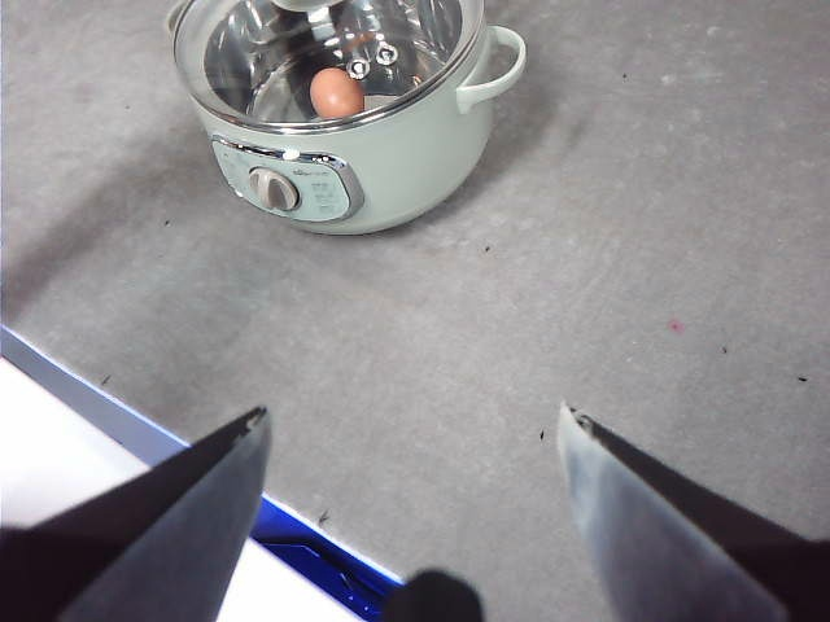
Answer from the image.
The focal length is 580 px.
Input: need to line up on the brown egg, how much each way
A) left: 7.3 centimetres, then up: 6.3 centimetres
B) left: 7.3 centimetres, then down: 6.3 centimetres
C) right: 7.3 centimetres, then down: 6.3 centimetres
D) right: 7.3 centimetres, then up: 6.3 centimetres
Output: A
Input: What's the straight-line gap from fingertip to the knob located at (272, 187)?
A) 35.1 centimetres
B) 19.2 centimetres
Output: A
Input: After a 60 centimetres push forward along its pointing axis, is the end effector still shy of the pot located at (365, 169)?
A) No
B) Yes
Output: A
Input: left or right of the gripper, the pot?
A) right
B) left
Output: B
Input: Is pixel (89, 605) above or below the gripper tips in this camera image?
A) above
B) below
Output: B
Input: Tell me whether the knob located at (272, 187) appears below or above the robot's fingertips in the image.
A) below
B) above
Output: B
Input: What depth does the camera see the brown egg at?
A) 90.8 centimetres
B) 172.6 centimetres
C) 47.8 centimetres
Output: C
